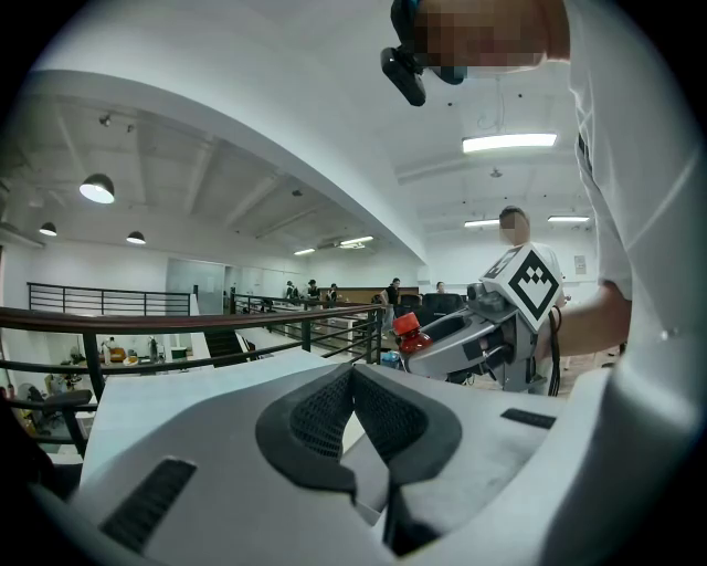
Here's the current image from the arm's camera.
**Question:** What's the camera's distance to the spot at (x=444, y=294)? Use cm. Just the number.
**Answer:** 128.8

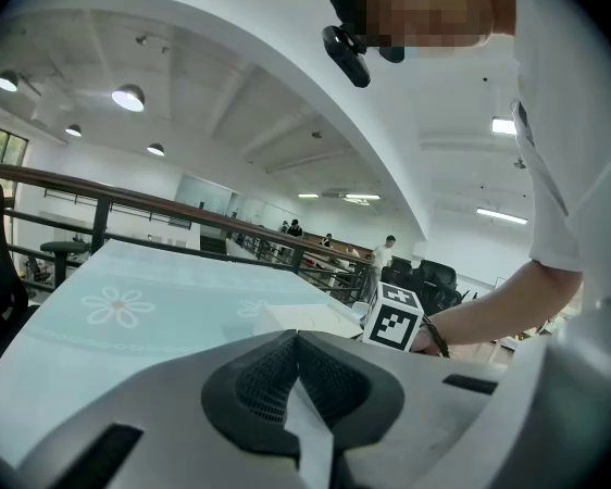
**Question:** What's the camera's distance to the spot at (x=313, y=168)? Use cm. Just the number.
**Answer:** 537.9

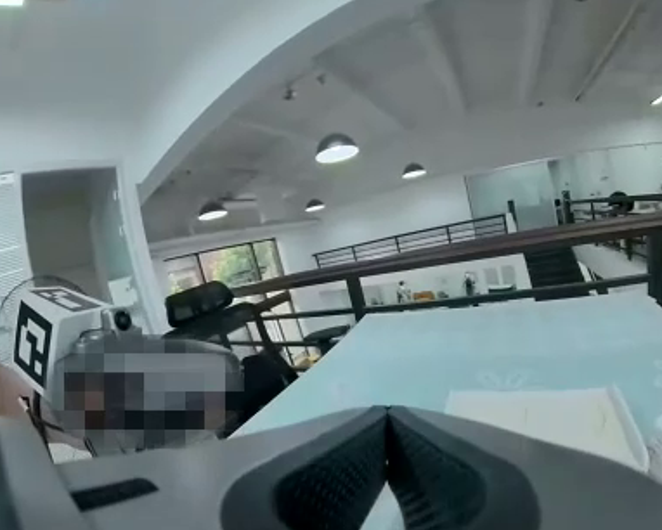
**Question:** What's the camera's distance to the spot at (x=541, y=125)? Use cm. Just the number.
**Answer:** 442.8

